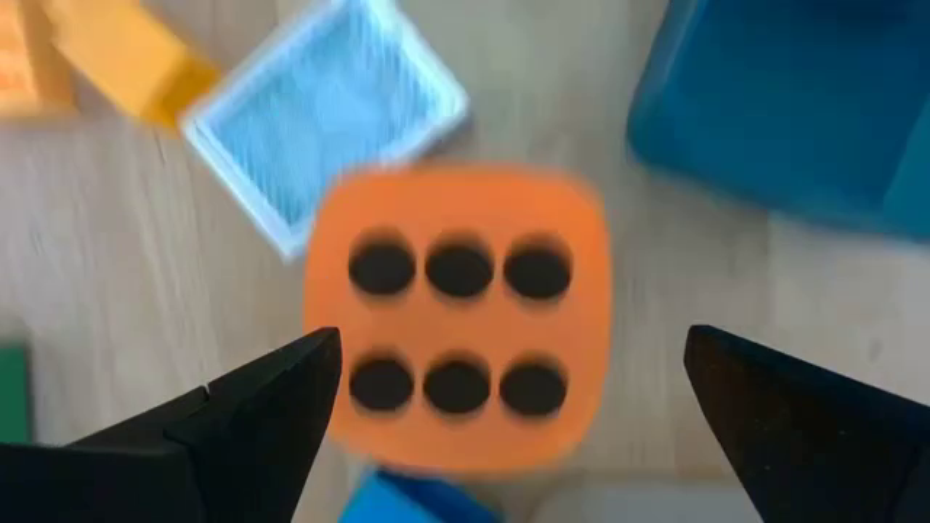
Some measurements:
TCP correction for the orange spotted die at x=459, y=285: Left by 0.5 in, then up by 0.4 in.
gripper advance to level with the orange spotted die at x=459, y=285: 0.4 in.
